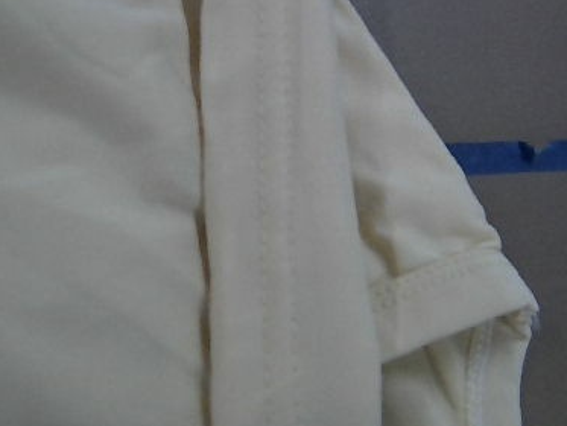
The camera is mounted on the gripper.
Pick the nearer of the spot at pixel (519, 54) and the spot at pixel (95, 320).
spot at pixel (95, 320)

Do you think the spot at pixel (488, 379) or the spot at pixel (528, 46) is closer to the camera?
spot at pixel (488, 379)

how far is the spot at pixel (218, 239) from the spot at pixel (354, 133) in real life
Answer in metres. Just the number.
0.048

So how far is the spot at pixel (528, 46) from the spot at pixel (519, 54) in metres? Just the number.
0.005

